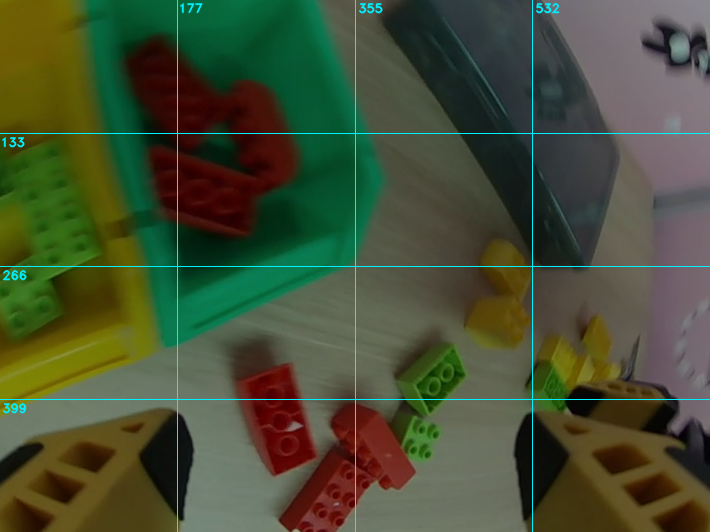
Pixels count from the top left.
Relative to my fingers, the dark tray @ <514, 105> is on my right.
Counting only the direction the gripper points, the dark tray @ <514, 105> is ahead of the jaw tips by 27.7 cm.
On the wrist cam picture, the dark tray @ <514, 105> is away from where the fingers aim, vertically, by 1.6 cm up.
